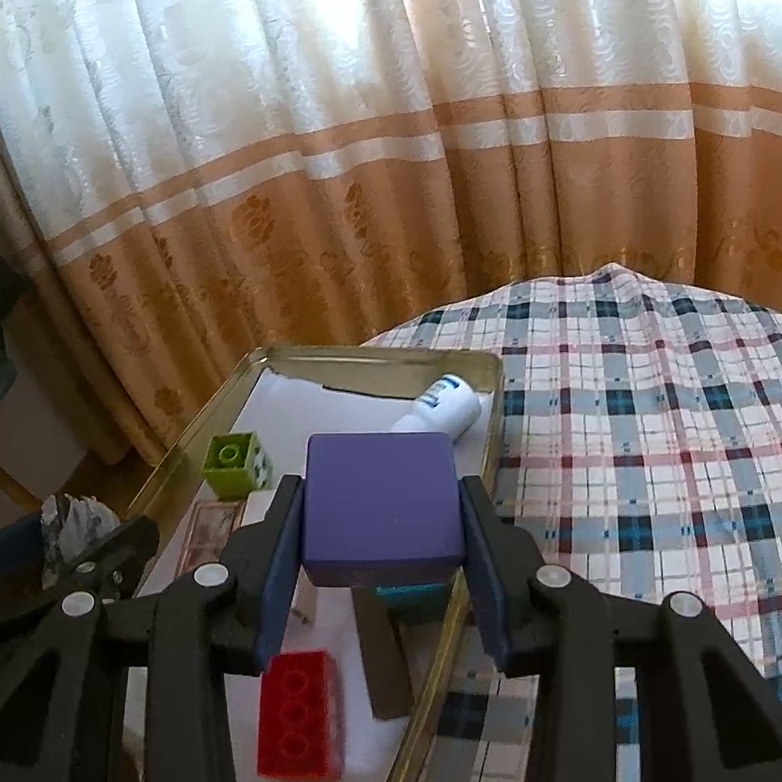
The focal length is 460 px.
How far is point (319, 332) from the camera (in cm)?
82.9
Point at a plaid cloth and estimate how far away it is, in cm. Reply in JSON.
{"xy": [693, 440], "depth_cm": 24.8}
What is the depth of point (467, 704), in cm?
17.1
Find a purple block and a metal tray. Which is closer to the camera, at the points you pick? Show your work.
Purple block: pixel (382, 520), depth ≈ 10.5 cm
Metal tray: pixel (387, 372), depth ≈ 33.3 cm
Compare the depths: 10.5 < 33.3
Closer to the camera: purple block
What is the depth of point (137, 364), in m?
0.943
